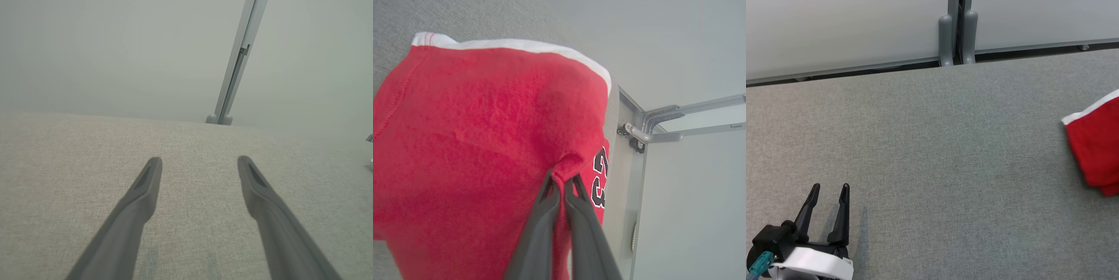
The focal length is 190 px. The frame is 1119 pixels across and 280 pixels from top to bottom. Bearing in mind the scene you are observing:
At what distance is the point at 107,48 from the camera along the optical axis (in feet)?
1.756

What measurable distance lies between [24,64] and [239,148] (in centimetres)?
59.3

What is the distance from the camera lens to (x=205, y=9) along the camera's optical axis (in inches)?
20.45

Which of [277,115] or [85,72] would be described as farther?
[277,115]

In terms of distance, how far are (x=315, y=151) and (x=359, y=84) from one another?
28.04 inches

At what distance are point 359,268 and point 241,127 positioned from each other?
273mm

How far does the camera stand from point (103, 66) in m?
0.559

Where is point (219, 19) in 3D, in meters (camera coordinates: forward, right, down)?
(0.540, 0.095, -0.350)

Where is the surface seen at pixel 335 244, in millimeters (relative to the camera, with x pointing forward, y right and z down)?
(177, 147, 104)

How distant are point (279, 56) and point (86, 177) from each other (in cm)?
69.8

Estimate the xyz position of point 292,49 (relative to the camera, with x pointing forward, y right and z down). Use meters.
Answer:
(0.634, 0.371, -0.318)

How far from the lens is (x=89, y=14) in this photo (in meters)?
0.482

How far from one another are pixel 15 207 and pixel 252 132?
1.149ft

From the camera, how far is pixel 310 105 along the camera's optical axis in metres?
0.790

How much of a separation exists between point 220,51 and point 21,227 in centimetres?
60.8

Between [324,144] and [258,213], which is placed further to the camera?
[324,144]

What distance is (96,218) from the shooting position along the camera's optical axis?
0.547 feet

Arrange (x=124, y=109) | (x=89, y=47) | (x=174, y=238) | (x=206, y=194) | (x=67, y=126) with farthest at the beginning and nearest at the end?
(x=124, y=109) > (x=89, y=47) > (x=67, y=126) > (x=206, y=194) > (x=174, y=238)

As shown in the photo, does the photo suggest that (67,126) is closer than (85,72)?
Yes

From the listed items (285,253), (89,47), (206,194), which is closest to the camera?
(285,253)

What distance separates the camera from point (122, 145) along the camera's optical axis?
261 millimetres

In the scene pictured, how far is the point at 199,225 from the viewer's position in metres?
0.174

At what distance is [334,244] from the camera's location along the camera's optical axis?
0.177 m
